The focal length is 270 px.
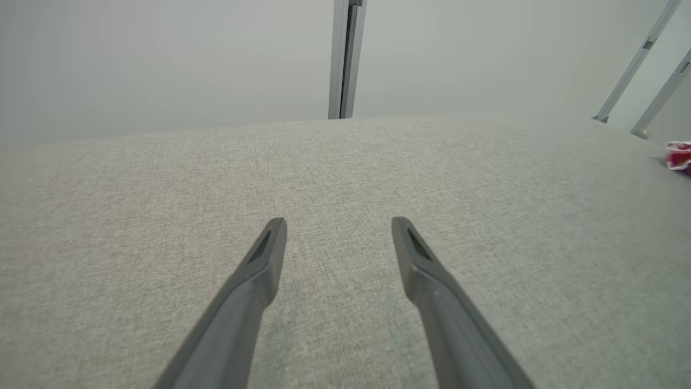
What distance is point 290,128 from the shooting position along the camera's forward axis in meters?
0.299

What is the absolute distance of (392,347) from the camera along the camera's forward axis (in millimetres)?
110

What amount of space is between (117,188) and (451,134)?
0.311 meters

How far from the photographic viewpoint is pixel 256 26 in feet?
1.508

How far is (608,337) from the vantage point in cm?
12.3

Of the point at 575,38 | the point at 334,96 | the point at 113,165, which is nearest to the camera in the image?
the point at 113,165

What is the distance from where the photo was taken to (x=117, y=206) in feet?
0.540

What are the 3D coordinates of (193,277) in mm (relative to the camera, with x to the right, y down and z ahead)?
(-73, 43, 129)

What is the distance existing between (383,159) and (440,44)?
0.512 m

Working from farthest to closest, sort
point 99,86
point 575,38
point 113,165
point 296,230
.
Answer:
point 575,38
point 99,86
point 113,165
point 296,230

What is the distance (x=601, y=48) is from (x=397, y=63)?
67.5 cm

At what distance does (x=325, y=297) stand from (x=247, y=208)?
0.261 feet

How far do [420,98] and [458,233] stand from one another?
58.2 cm

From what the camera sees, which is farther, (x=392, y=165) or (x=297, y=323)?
(x=392, y=165)

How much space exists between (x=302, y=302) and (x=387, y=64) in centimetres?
58.9

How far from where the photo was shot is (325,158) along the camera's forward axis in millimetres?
229

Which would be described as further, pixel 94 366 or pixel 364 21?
pixel 364 21

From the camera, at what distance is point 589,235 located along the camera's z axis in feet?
0.596

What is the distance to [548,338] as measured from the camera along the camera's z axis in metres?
0.120

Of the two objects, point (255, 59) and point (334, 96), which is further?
point (334, 96)

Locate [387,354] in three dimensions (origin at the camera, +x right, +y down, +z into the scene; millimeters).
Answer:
(18, 67, 108)

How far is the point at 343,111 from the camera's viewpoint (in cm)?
62.7

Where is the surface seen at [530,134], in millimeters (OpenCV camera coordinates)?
(230, -68, 324)
